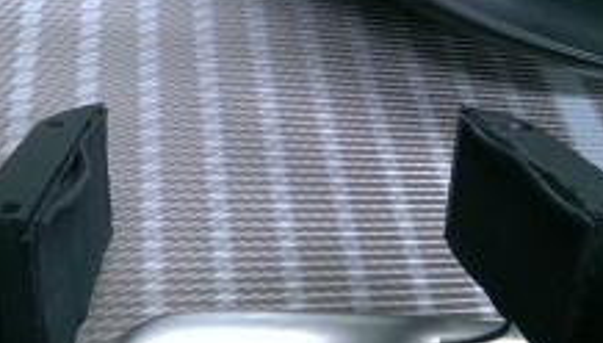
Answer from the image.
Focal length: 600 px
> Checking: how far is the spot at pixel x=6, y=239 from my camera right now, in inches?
2.4 in.
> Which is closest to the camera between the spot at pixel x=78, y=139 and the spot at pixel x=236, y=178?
The spot at pixel x=78, y=139.
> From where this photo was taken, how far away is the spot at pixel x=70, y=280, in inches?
2.9 in.
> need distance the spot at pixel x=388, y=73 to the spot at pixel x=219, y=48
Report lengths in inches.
1.6 in.
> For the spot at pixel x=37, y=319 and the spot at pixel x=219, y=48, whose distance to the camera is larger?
The spot at pixel x=219, y=48.
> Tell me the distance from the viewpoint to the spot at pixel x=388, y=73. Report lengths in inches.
5.8 in.
